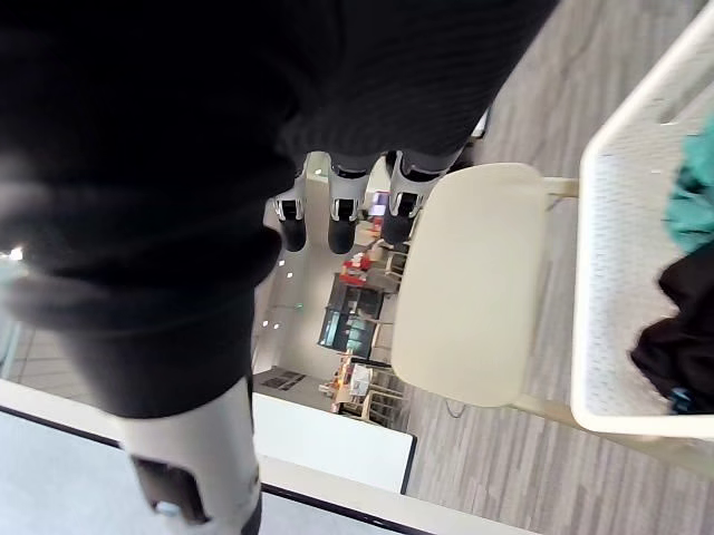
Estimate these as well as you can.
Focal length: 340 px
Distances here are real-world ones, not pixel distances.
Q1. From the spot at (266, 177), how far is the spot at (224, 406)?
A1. 42 millimeters

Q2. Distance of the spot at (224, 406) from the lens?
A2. 63 millimeters

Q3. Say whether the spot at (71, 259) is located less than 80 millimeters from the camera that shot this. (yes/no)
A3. yes

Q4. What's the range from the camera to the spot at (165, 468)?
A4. 61 millimeters

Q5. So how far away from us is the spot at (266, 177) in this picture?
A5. 52 millimeters

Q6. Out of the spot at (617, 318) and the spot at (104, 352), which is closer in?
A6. the spot at (104, 352)

